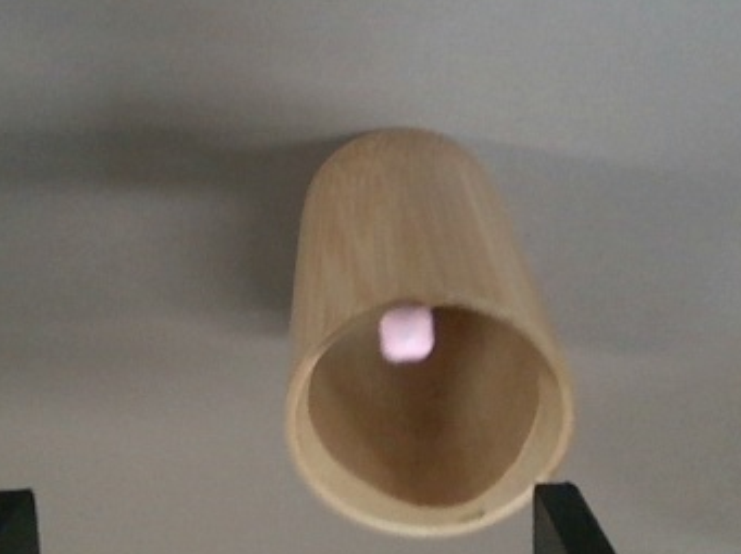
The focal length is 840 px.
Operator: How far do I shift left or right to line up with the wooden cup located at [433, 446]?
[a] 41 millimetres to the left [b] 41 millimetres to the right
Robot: b
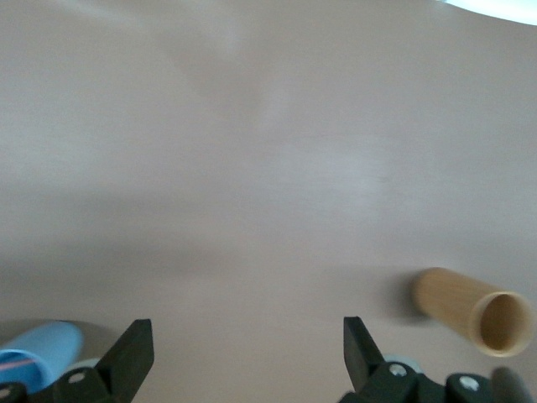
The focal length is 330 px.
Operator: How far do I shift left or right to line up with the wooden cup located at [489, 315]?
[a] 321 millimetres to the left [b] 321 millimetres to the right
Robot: b
